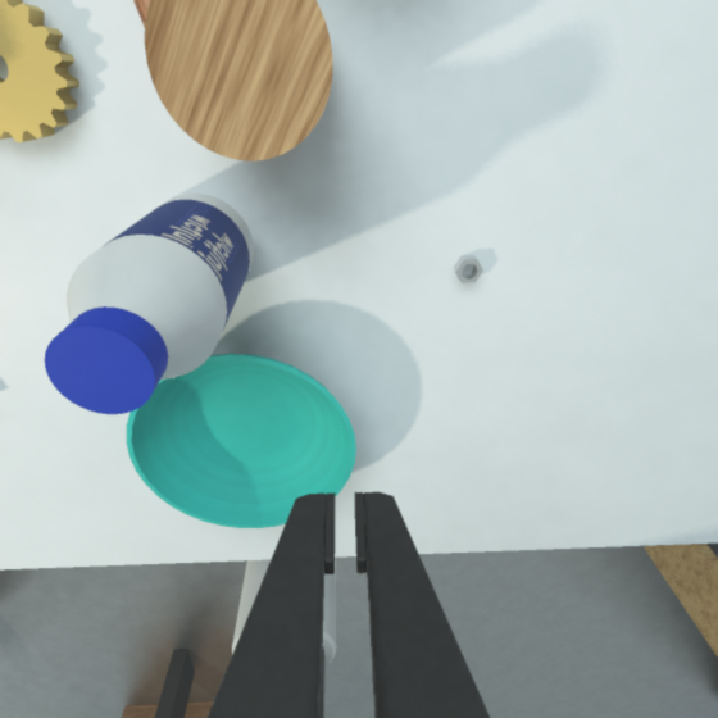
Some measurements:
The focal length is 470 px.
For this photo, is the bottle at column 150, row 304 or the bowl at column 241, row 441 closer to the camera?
bottle
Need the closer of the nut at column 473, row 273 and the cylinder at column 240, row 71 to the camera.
cylinder
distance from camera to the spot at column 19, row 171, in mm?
217
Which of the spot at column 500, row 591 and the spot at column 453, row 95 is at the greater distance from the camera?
spot at column 500, row 591
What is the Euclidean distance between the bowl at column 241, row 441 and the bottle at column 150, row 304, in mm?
171
